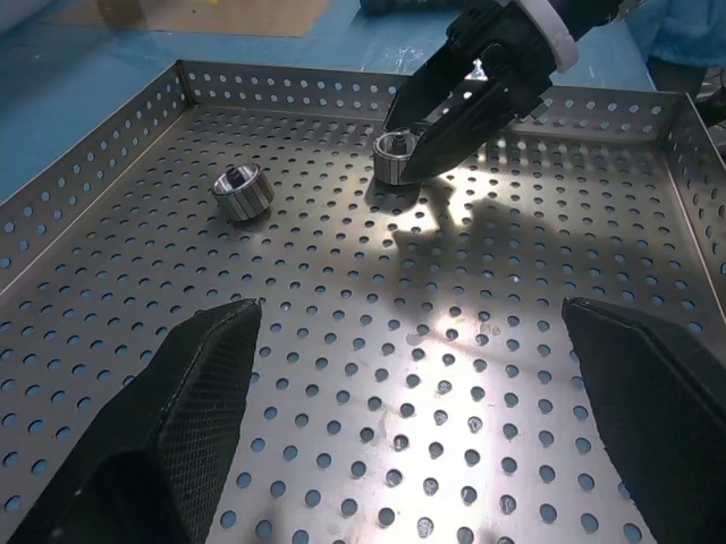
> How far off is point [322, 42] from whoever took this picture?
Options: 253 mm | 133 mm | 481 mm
481 mm
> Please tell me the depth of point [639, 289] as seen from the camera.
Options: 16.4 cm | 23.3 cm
23.3 cm
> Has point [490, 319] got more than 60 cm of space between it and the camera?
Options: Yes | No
No
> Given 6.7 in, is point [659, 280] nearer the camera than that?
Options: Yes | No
No
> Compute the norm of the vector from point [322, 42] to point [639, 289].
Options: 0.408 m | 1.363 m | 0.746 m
0.408 m
